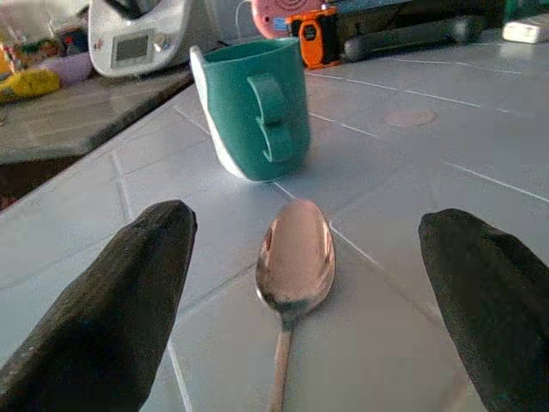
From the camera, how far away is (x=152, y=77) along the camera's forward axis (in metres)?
0.79

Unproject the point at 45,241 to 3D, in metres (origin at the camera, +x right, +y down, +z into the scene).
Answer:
(-0.176, 0.031, 0.265)

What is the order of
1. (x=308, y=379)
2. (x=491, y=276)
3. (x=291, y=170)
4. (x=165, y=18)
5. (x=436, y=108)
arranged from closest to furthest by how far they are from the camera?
(x=491, y=276) < (x=308, y=379) < (x=291, y=170) < (x=436, y=108) < (x=165, y=18)

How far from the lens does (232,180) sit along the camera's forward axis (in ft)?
0.95

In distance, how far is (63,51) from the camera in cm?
106.5

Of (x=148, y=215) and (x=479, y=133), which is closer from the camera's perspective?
(x=148, y=215)

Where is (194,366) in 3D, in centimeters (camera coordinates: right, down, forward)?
(-3.4, 7.1, 14.9)

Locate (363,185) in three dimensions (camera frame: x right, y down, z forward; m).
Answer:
(0.063, -0.011, 0.244)

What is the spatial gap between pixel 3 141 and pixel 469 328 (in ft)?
2.37

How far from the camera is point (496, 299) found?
68 millimetres

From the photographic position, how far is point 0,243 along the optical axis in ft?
0.91

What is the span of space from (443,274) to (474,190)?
0.15m

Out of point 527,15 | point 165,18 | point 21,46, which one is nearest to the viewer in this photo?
point 527,15

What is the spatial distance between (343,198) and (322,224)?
0.06 m

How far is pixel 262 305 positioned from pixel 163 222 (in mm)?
104

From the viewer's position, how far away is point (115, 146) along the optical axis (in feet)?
1.44

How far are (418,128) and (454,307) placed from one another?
25.3 centimetres

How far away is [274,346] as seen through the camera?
5.89 inches

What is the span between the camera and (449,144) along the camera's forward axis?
0.27 metres

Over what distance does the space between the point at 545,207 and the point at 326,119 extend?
21.4cm

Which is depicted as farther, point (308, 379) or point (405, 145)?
point (405, 145)

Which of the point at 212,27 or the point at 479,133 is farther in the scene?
the point at 212,27

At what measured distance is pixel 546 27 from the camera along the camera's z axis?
0.44m
